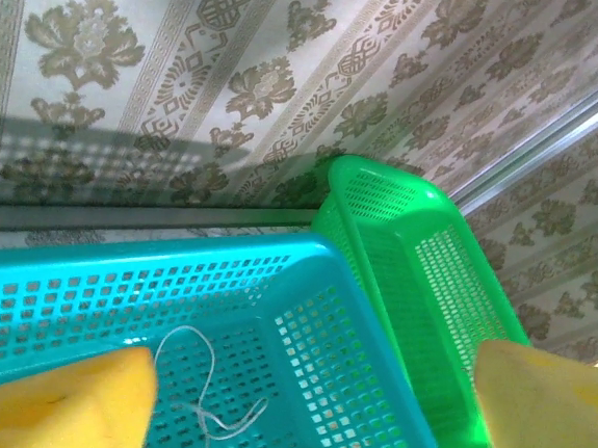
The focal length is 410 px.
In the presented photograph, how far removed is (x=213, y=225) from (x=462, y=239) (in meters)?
0.36

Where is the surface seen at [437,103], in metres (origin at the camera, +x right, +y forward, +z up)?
(0.169, 0.488, 0.148)

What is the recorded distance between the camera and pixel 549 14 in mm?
414

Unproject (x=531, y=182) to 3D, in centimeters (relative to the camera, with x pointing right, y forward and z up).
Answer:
(42.5, 72.4, 7.6)

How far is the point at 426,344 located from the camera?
0.55 meters

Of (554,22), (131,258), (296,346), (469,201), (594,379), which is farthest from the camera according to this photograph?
(469,201)

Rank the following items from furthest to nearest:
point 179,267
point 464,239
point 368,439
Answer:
point 464,239, point 368,439, point 179,267

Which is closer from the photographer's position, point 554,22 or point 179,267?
point 179,267

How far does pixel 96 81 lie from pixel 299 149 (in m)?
0.23

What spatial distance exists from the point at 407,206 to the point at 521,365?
557 millimetres

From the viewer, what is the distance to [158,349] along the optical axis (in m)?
0.33

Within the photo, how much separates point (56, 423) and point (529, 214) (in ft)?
2.66

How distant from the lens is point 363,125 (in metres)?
0.47

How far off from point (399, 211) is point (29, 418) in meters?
0.59

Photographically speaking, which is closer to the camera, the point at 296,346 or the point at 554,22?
the point at 296,346

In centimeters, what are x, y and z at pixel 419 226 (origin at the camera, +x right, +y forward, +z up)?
(18.9, 63.0, -0.3)

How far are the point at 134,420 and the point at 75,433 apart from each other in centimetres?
2.2

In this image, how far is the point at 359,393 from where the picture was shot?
348 millimetres

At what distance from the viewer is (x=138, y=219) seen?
16.66 inches

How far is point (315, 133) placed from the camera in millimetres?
446

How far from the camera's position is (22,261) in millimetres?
219

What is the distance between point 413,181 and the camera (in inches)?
22.96

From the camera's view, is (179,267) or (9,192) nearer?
(179,267)
